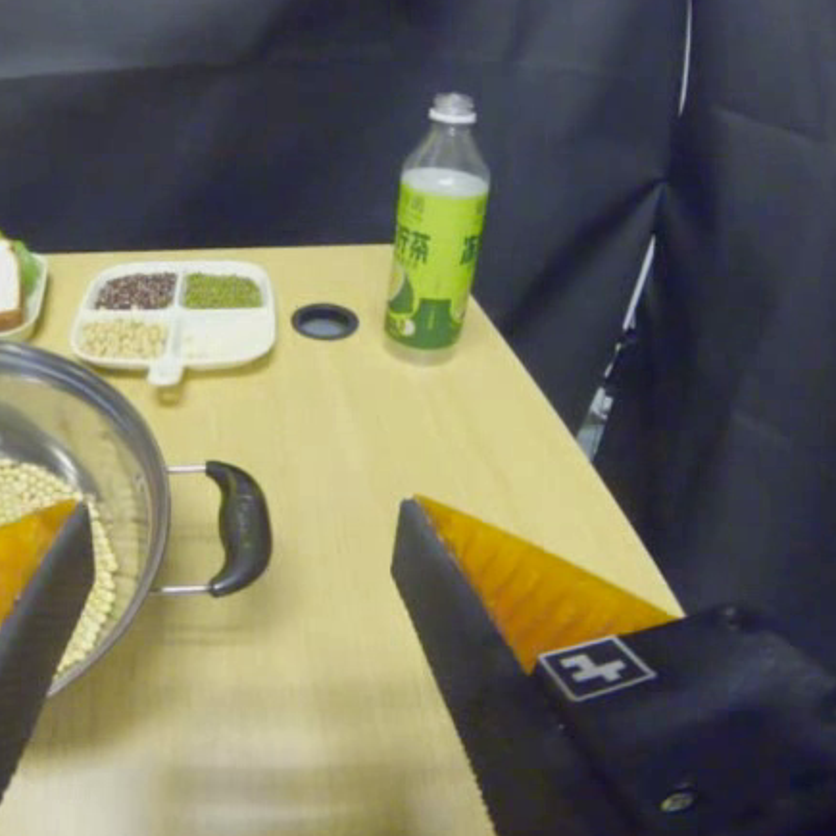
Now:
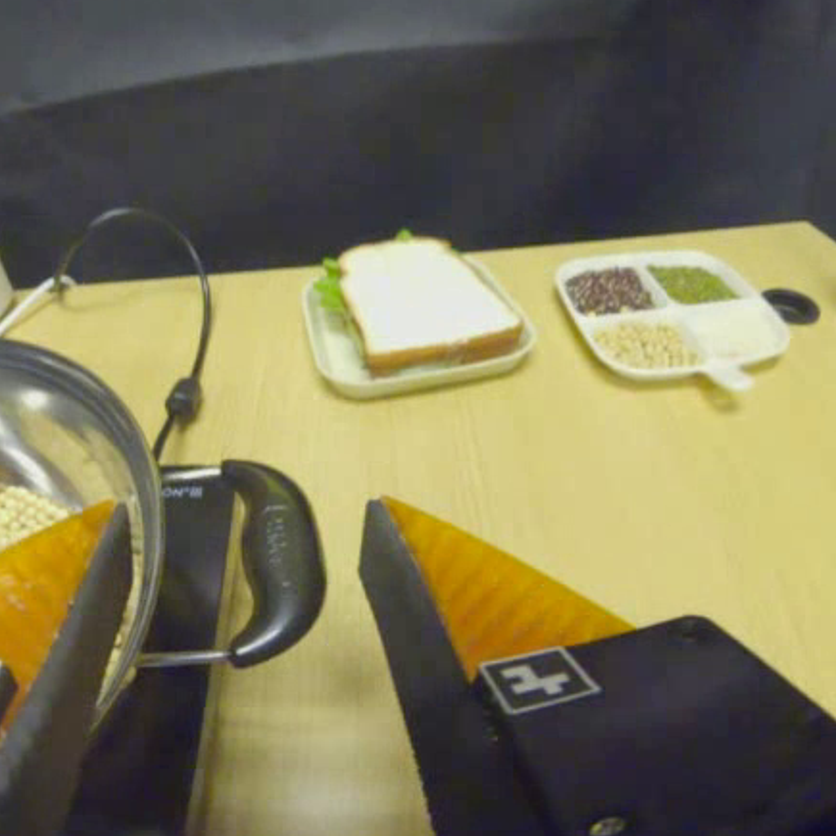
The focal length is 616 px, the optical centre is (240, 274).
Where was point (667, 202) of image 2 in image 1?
[314, 220]
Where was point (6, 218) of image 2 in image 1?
out of view
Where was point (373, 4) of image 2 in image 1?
[24, 37]
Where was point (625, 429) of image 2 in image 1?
hidden
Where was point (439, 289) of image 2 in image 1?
out of view
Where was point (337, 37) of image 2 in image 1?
out of view
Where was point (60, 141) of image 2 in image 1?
out of view
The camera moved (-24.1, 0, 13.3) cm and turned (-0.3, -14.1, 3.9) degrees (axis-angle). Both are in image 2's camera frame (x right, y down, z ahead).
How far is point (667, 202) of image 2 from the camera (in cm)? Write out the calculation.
In image 1: (314, 220)
Lens distortion: too large to triangulate
Depth ≈ 59.4 cm
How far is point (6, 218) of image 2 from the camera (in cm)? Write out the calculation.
In image 1: out of view, so can't triangulate
Depth ≈ 67.5 cm
